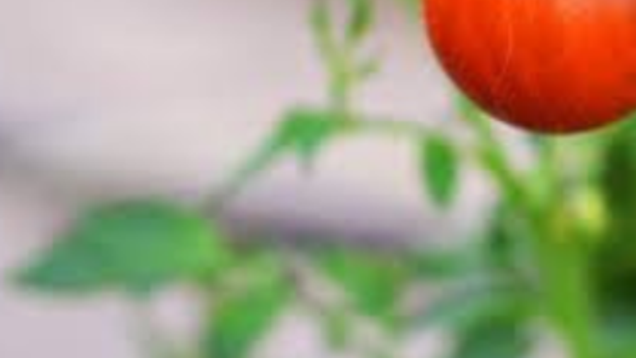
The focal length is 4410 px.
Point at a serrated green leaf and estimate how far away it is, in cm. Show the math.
Pixel: (128, 251)
Opposite edges: (17, 273), (220, 237)
Size in the image = √((220 − 17)² + (273 − 237)²) = 206 px
Actual size ≈ 2.8 cm
Distance = focal length × actual size ÷ size in the image = 4410 × 2.8 ÷ 206 = 59.9 cm
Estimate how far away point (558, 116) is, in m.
0.457
